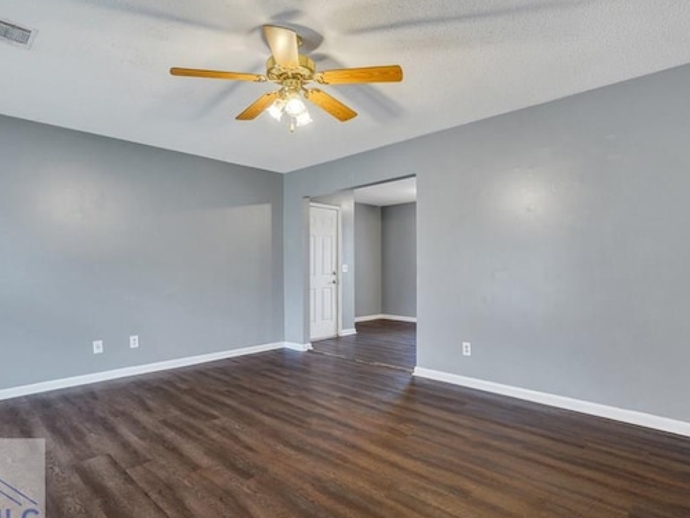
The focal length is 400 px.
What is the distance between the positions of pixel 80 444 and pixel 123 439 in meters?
0.25

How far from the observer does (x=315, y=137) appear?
13.9 feet

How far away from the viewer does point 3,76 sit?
117 inches

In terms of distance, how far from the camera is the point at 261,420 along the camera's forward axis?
3030 millimetres

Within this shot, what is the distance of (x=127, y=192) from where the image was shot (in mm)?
4437

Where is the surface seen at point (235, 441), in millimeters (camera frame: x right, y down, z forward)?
(-731, 1227, 2668)

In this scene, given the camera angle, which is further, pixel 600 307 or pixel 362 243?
pixel 362 243

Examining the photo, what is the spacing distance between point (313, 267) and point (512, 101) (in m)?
3.96

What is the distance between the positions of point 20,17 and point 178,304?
3110mm

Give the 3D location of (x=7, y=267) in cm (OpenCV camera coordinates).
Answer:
(-302, 8, 370)

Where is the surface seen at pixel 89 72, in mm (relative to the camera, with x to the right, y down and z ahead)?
(-1776, -1295, 2883)

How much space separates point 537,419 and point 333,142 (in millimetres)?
3317

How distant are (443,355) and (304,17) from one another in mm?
3137

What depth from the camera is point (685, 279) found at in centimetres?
262

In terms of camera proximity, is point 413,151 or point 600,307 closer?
point 600,307

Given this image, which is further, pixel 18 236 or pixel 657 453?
pixel 18 236

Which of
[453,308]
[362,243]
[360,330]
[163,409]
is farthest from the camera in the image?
[362,243]

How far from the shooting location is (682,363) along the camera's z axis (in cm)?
261

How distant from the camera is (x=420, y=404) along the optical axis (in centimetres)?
331

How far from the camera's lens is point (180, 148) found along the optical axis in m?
4.69

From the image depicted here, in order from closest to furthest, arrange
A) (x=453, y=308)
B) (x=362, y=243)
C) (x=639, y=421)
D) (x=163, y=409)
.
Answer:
1. (x=639, y=421)
2. (x=163, y=409)
3. (x=453, y=308)
4. (x=362, y=243)

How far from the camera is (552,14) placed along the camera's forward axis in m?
2.16

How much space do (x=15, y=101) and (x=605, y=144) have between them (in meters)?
4.74
